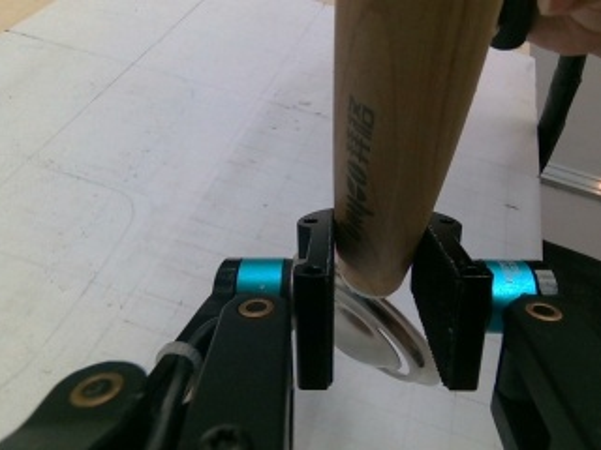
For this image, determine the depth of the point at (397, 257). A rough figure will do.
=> 9cm.
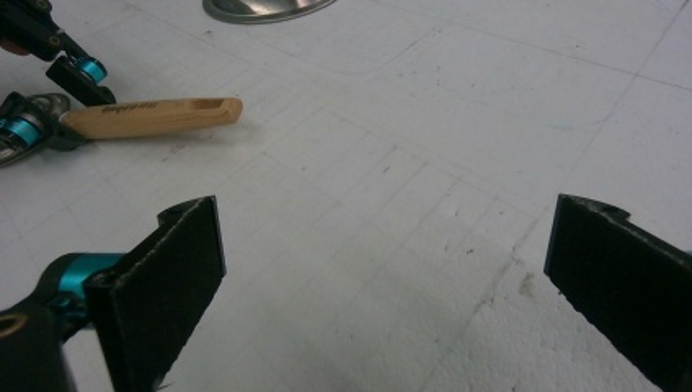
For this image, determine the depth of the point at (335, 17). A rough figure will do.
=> 29cm.
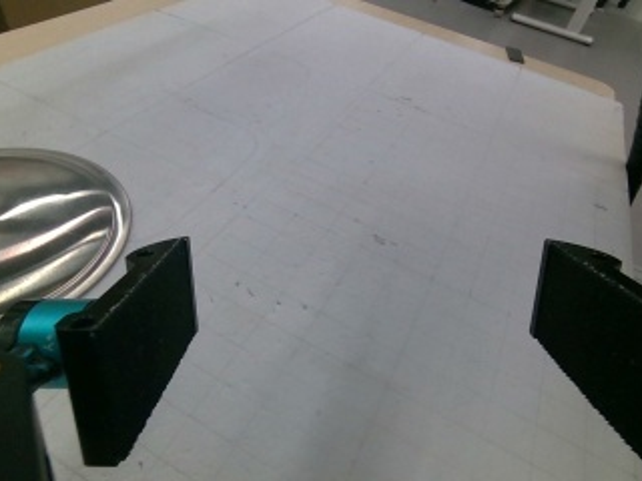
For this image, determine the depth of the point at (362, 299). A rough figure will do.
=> 25cm.
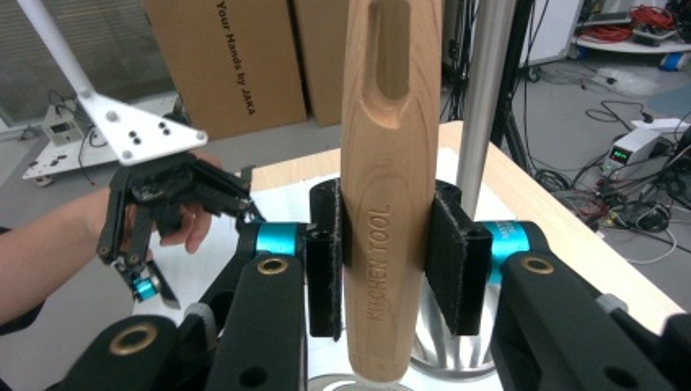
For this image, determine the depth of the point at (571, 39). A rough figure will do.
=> 225cm.
